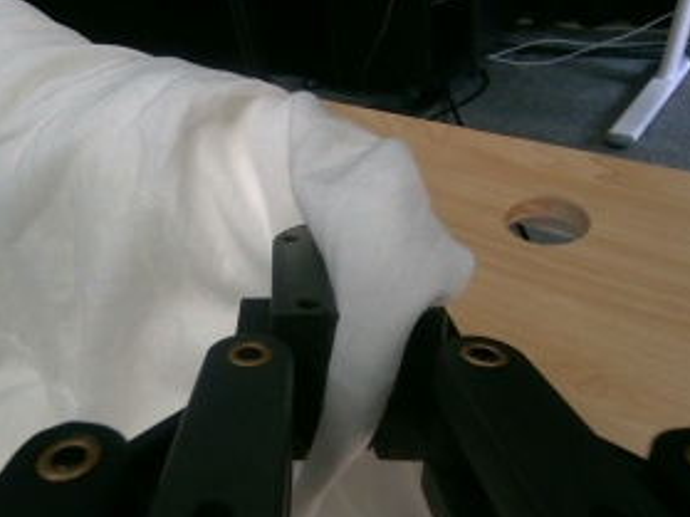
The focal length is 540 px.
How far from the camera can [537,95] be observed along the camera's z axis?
176.4cm

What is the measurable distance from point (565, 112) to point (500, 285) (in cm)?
152.3

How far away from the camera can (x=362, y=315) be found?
8.2cm

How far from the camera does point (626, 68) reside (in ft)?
5.966

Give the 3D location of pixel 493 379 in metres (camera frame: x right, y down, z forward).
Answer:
(0.018, 0.015, 0.070)

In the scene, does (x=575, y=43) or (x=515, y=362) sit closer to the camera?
(x=515, y=362)

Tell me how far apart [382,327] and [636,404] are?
0.223 m

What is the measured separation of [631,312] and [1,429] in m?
0.317

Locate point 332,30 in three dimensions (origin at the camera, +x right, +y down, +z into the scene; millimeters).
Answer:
(-41, -687, 1610)

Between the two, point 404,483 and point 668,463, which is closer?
point 668,463

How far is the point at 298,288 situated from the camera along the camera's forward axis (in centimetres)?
8.3

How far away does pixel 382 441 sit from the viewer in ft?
0.275

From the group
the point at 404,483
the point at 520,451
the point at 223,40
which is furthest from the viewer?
the point at 223,40

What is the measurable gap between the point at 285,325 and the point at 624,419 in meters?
0.228

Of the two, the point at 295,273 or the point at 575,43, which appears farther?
the point at 575,43

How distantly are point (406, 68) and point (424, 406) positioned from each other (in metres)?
1.686

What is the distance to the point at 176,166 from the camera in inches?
4.95

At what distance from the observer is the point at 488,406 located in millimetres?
65

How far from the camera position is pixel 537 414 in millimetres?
64

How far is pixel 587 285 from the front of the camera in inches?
12.38

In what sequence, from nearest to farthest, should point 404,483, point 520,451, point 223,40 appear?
point 520,451
point 404,483
point 223,40

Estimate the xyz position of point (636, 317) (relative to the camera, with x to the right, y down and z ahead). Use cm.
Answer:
(14.8, 3.0, 29.4)

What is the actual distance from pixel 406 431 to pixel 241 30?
168.6 centimetres
